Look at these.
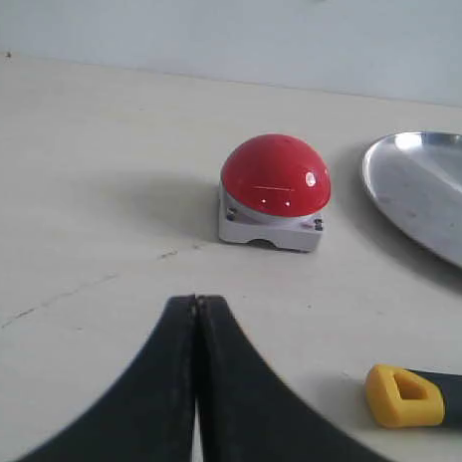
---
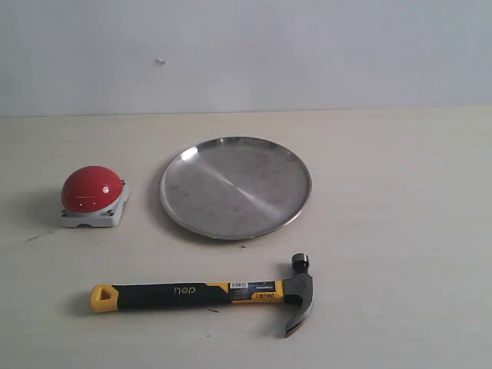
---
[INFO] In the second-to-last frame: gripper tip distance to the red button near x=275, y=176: 0.272 meters
